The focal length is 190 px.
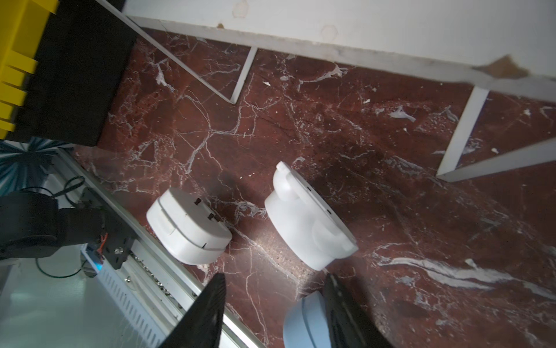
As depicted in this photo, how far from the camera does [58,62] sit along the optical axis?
1.155 feet

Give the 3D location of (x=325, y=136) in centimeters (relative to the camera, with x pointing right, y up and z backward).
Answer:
(6.6, 4.1, -24.9)

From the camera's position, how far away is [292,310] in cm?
18.4

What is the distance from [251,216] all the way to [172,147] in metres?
0.20

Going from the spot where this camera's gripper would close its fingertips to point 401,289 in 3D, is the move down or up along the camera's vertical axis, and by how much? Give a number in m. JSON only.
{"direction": "down", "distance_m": 0.061}

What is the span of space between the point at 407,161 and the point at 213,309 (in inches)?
8.81

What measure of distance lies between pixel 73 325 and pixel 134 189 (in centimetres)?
28.8

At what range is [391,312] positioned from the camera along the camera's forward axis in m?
0.20

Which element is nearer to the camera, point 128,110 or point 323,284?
point 323,284

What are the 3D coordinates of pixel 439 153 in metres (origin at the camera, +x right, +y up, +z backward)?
(0.171, 0.017, -0.201)

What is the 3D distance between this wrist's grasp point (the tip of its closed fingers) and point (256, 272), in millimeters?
185

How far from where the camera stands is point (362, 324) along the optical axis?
2.52 inches

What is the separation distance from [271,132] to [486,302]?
10.71 inches

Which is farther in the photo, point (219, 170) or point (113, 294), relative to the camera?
point (113, 294)

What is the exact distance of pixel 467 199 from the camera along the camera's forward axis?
187mm

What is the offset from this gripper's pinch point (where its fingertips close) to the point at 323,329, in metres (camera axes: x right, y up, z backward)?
(0.037, -0.061, -0.053)

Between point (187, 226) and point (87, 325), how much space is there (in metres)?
0.39

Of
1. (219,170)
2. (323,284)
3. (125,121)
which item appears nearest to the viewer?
(323,284)

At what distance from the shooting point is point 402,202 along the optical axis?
0.682ft

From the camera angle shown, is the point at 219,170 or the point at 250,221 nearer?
the point at 250,221

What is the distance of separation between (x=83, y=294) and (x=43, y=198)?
0.21 metres

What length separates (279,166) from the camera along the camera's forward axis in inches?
6.45

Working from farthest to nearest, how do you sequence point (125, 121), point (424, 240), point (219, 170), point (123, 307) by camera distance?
point (125, 121) > point (123, 307) > point (219, 170) > point (424, 240)

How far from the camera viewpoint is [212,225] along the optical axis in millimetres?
246

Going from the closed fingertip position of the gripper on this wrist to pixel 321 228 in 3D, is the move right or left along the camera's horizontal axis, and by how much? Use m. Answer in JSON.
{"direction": "right", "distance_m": 0.035}

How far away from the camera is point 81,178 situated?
1.376 feet

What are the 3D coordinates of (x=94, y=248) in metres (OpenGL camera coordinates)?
(-0.366, -0.147, -0.400)
